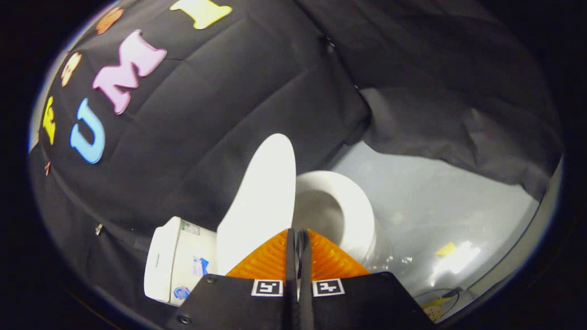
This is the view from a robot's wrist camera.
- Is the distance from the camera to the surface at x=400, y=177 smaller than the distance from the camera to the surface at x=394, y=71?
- No
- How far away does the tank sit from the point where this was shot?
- Relative to the camera, the tank sits at a depth of 33.8 cm.
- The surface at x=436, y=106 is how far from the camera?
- The picture puts the surface at x=436, y=106 at a depth of 54.1 cm.
